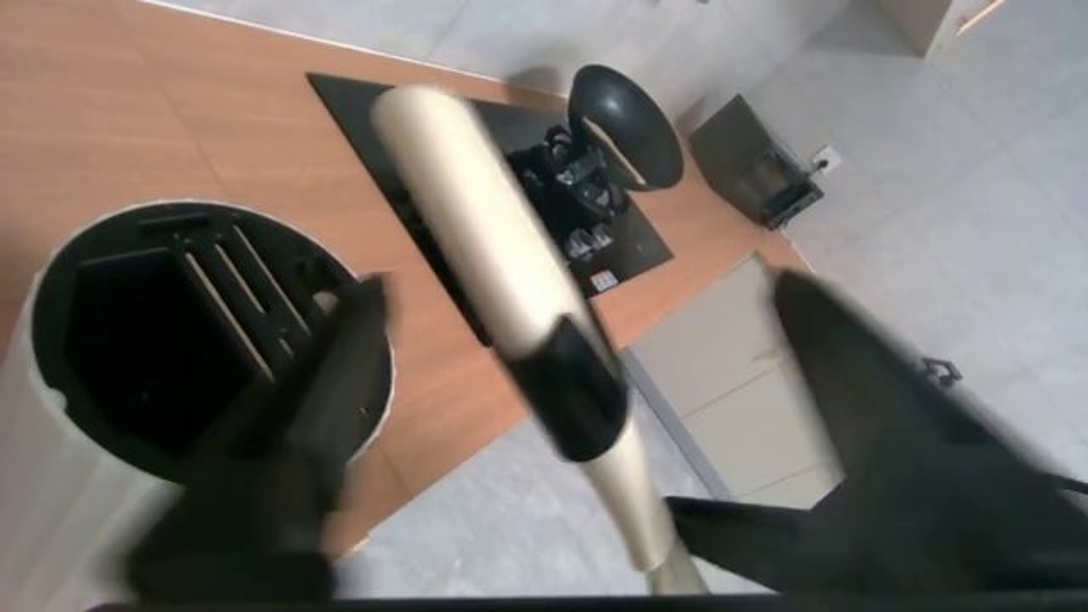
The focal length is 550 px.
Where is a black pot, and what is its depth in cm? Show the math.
Pixel: (621, 126)
Edges: (575, 80), (675, 185)
Size in the image = sqrt((675 - 575)^2 + (185 - 80)^2) = 145 px
Physical size ≈ 25.6 cm
Distance = focal length * physical size / size in the image = 550 * 25.6 / 145 = 97.1 cm
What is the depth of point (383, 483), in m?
0.461
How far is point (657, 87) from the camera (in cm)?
139.9
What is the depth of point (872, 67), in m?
1.556
